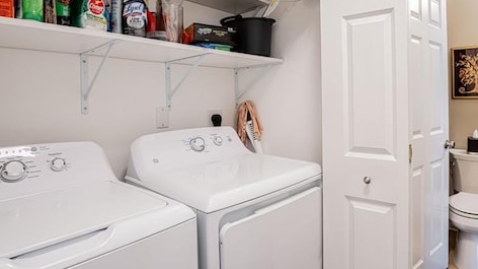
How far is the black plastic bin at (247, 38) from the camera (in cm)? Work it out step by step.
Opposite edges: (220, 22), (275, 22)
Real size ≈ 31.3 cm
Size in pixels = 275 - 220 = 55 px
Focal length ≈ 320 px
Distance = focal length × real size / size in pixels = 320 × 31.3 / 55 = 182.1 cm
